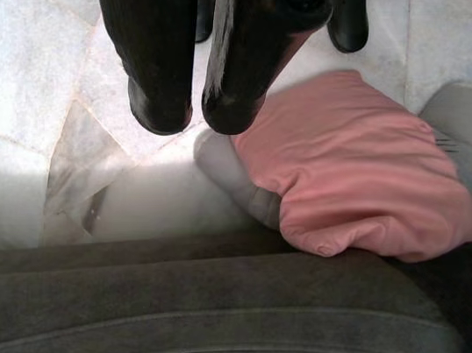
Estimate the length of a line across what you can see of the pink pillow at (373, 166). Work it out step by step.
Actual size: about 23.0 cm
Edge pixels: (280, 218), (431, 135)
Size in the image = sqrt((431 - 280)^2 + (218 - 135)^2) = 172 px
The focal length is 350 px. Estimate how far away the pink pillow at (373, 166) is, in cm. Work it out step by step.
Depth = focal length * actual size / size in the image = 350 * 23.0 / 172 = 46.8 cm
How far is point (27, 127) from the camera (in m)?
0.647
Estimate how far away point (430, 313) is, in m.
0.307
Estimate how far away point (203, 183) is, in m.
0.683
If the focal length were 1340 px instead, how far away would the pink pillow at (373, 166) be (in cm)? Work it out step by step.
Depth = focal length * actual size / size in the image = 1340 * 23.0 / 172 = 179.2 cm
